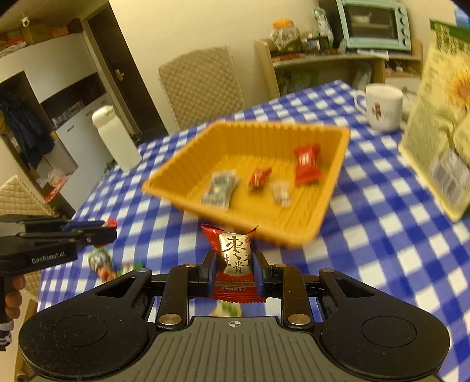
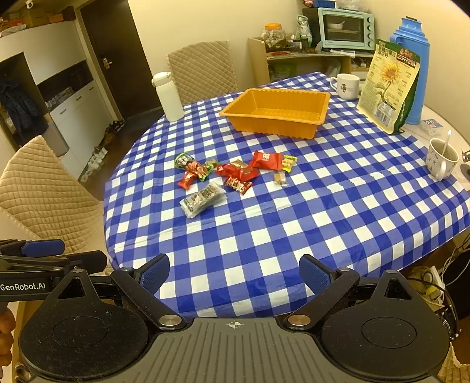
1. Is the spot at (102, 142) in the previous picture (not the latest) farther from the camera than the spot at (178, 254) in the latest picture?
Yes.
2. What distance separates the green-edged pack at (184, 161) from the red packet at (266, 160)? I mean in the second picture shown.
0.204 meters.
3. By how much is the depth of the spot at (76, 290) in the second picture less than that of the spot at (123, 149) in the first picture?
0.451 meters.
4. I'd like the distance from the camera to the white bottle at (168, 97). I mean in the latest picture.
0.683 meters.
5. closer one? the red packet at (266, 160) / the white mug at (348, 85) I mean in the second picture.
The red packet.
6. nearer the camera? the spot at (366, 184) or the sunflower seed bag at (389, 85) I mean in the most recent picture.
The spot at (366, 184).
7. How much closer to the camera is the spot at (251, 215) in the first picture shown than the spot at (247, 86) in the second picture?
1.236 meters.
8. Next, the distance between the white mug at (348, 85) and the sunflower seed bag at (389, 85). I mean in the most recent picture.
0.188 meters.
